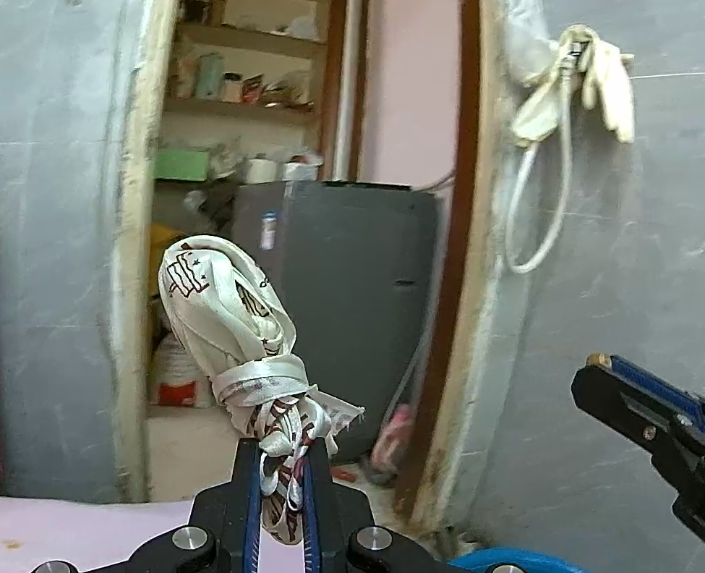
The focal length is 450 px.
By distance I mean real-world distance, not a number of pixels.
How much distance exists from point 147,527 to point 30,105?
631 millimetres

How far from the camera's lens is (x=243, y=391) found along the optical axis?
4.35 inches

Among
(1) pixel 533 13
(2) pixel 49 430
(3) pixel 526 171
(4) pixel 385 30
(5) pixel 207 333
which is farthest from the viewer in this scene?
(4) pixel 385 30

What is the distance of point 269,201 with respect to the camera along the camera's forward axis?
118.9cm

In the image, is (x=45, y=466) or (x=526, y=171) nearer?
(x=45, y=466)

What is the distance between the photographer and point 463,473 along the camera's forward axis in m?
1.023

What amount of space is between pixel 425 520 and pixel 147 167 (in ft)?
3.387

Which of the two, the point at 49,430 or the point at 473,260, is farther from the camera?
the point at 473,260

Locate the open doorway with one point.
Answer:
(316, 175)

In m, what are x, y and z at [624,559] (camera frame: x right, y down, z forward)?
(0.553, 0.484, 0.613)

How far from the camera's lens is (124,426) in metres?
0.670

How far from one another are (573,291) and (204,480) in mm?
1085

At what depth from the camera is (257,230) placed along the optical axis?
4.173 ft

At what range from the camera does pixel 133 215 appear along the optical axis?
63.3 centimetres

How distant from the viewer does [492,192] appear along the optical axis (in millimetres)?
915

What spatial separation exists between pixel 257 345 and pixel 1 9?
792mm

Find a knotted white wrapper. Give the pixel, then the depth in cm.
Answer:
(251, 350), 11.6 cm

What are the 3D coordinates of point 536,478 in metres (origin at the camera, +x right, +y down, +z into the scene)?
(0.435, 0.413, 0.878)

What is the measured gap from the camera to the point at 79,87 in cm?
54.8
